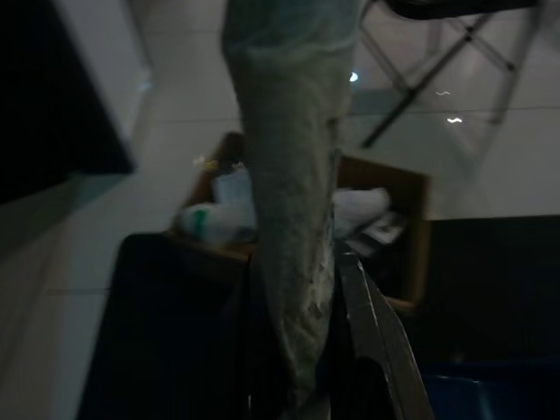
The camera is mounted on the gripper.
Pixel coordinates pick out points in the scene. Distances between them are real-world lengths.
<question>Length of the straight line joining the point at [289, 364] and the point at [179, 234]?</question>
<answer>Roughly 515 mm</answer>
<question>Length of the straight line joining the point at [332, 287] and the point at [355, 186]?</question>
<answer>Roughly 631 mm</answer>
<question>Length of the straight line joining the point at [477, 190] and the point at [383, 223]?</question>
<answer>Roughly 339 mm</answer>
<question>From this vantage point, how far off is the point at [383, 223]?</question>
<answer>Roughly 643 mm</answer>
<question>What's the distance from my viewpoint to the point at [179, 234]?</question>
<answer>Roughly 553 mm</answer>
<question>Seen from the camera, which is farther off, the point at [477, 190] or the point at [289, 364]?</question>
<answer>The point at [477, 190]</answer>
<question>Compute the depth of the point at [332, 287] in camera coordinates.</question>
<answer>Roughly 66 mm</answer>
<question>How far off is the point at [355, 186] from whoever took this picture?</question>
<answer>Roughly 681 mm</answer>
